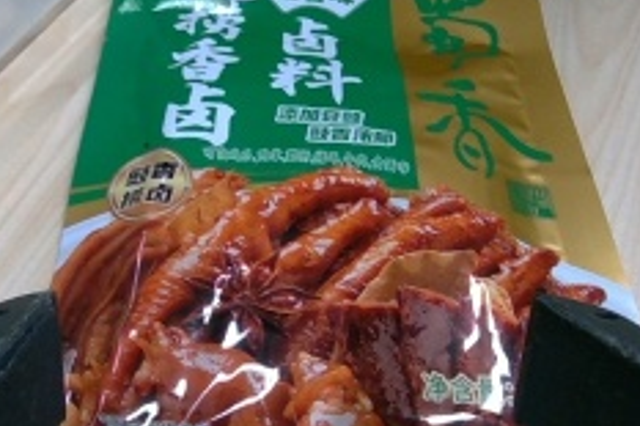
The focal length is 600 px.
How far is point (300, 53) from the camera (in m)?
0.204
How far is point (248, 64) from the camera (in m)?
0.198
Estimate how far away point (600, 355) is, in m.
0.077
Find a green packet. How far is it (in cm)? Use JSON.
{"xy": [333, 196], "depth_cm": 16.9}
